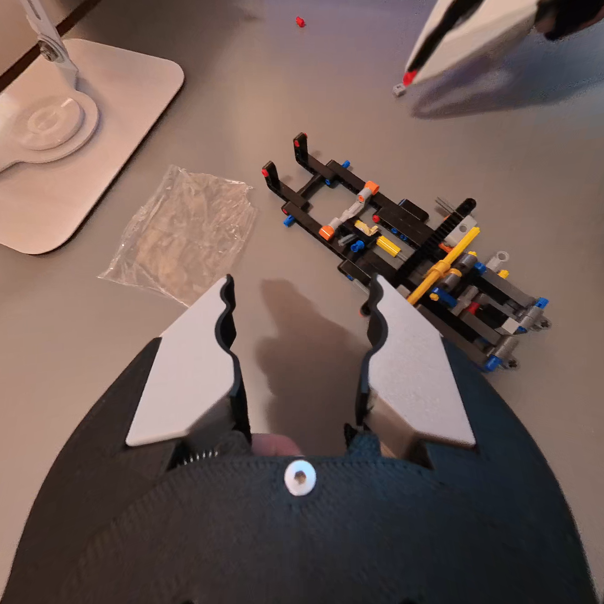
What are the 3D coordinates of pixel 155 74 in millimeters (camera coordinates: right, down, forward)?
(-144, -224, 250)

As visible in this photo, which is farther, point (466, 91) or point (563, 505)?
point (466, 91)

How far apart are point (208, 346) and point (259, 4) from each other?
1.287 ft

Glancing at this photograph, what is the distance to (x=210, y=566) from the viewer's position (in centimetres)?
3.9

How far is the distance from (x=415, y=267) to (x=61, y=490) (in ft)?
0.577

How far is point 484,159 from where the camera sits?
8.04 inches

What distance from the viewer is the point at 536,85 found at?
8.78 inches

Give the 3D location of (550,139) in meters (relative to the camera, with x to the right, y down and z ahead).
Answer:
(0.202, -0.132, 0.206)

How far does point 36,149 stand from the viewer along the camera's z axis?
0.220 metres

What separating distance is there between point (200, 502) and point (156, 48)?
0.398 metres

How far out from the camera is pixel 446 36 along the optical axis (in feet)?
0.511

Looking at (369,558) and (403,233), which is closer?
(369,558)

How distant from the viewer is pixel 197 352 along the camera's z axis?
82 millimetres

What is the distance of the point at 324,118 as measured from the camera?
0.226 metres

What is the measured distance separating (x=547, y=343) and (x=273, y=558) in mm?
202

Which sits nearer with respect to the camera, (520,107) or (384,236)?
(384,236)

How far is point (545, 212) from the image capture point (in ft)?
0.615
